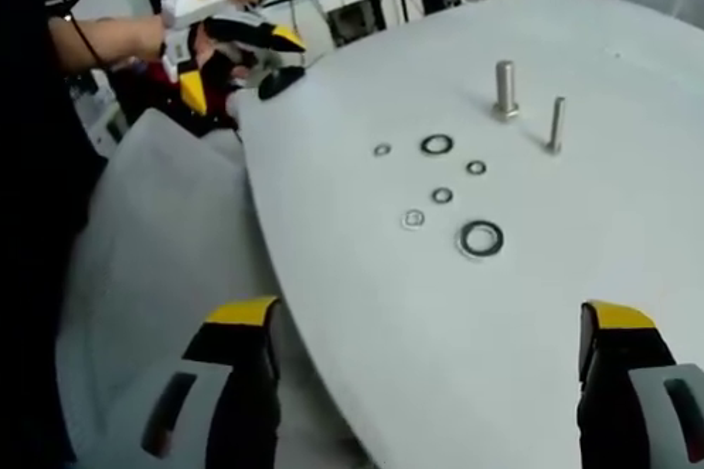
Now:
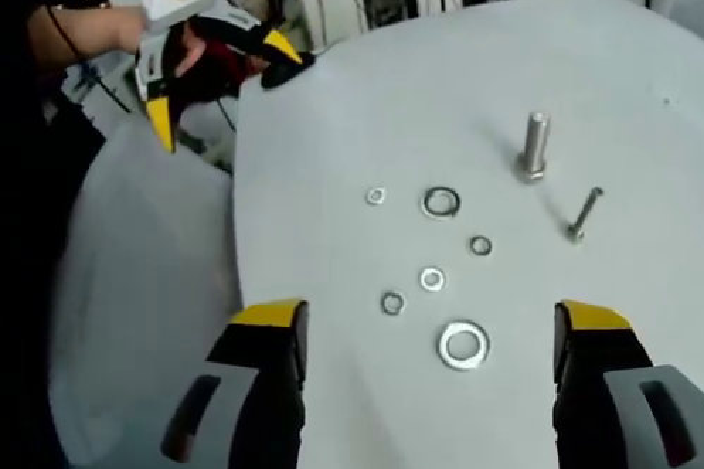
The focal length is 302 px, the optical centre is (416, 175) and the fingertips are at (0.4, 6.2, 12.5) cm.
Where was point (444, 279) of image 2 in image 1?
[451, 195]
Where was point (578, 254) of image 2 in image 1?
[559, 163]
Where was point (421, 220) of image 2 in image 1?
[423, 159]
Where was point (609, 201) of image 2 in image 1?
[577, 119]
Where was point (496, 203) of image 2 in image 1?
[482, 138]
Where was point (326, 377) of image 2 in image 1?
[361, 292]
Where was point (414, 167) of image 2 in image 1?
[409, 125]
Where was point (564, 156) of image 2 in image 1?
[534, 98]
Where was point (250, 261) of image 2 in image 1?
[275, 220]
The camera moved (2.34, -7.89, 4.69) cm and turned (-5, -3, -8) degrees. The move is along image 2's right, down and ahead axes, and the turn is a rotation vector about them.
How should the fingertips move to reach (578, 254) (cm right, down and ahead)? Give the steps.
Same point in image 1: (559, 163)
Lens distortion: too large to triangulate
Depth by eye ≈ 21.1 cm
Right of the camera ≈ 13.0 cm
Down from the camera ≈ 6.3 cm
From the fingertips = (right, down, depth) − fingertips = (13.0, 6.3, 21.1) − (0.4, 6.2, 12.5) = (12.6, 0.1, 8.6) cm
Is that point where the fingertips would close? no
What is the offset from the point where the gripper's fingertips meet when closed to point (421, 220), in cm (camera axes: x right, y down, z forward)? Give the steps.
Same point in image 1: (423, 159)
Lens distortion: small
Corrected for the turn = (423, 159) rotated by (5, 3, 8) degrees = (443, 135)
Parallax in y = 135 − 220 = -85 px
Pixels from centre = 135 − 175 = -40 px
Depth = (focal length × move down − pixels from centre × move ahead) / parallax = (302 × (-7.89) − (-40) × 4.69) / (-85) = (-2382.78 − (-187.6)) / (-85) = -2195.18 / (-85) = 25.8 cm
Right of the camera = (x − centre x) × depth / focal length = (421 − 416) × 25.8 / 302 = 0.4 cm
Down from the camera = (y − centre y) × depth / focal length = (220 − 175) × 25.8 / 302 = 3.8 cm
From the fingertips = (right, down, depth) − fingertips = (0.4, 3.8, 25.8) − (0.4, 6.2, 12.5) = (0.0, -2.4, 13.3) cm
Is that point where the fingertips would close? no
